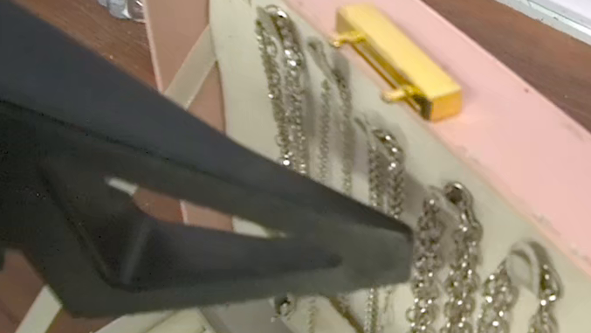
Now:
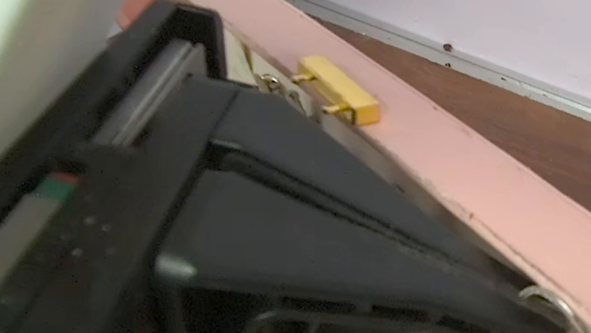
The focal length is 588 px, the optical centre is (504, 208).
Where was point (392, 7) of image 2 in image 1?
out of view
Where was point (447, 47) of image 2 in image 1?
out of view
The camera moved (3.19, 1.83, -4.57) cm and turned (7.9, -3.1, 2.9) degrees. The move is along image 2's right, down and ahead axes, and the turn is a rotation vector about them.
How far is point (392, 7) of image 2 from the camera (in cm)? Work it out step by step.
In image 1: out of view, so can't triangulate
Depth by eye: about 67.8 cm
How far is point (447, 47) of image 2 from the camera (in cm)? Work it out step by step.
In image 1: out of view, so can't triangulate
Depth by eye: about 66.2 cm
